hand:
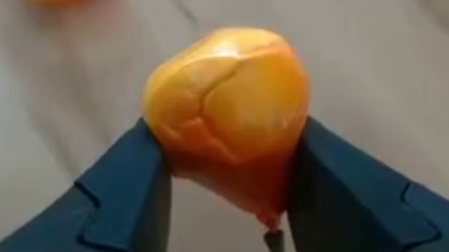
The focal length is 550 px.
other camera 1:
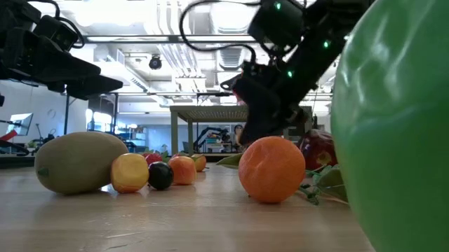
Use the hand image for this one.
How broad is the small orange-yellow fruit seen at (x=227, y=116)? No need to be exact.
3 cm
